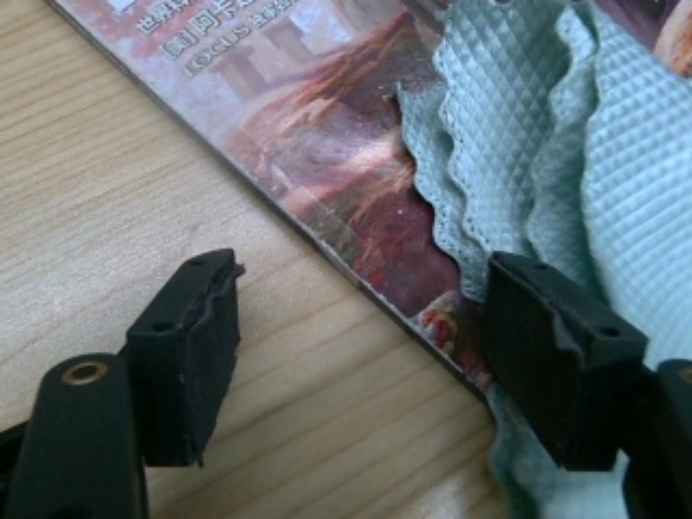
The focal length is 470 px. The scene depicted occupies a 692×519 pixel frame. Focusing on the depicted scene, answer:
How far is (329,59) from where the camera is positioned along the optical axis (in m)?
0.13

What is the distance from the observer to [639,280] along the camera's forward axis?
98 mm

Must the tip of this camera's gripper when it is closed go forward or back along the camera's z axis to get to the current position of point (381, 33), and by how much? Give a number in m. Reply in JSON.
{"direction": "forward", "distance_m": 0.025}

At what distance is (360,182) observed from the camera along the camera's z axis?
121 millimetres

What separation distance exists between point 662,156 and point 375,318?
0.07 metres

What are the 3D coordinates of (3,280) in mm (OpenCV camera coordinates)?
(-76, 5, 99)

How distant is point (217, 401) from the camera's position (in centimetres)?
7.9

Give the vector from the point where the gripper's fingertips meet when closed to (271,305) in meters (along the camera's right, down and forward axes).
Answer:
(-0.020, 0.004, -0.005)

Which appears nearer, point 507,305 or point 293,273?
point 507,305

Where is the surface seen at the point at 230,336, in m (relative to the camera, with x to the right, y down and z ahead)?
(-0.022, 0.015, 0.087)

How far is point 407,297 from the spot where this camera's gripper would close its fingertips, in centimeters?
1.2

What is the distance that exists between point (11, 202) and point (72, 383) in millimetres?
67

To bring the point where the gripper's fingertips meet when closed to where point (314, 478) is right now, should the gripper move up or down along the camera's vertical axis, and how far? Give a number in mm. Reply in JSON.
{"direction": "down", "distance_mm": 40}

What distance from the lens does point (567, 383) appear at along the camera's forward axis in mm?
71

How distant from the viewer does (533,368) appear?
0.08m

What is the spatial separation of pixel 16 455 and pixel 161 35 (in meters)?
0.11

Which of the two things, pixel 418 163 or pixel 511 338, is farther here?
pixel 418 163

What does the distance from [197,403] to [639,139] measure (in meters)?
0.10

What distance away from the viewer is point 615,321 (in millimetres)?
71

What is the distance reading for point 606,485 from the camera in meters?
0.09

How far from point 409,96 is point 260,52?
4.3 centimetres

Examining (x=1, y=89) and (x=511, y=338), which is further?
(x=1, y=89)

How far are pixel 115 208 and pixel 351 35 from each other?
0.269ft

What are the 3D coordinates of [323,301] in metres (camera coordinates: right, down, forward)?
(-0.006, 0.010, 0.111)

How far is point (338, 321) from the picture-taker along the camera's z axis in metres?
0.11
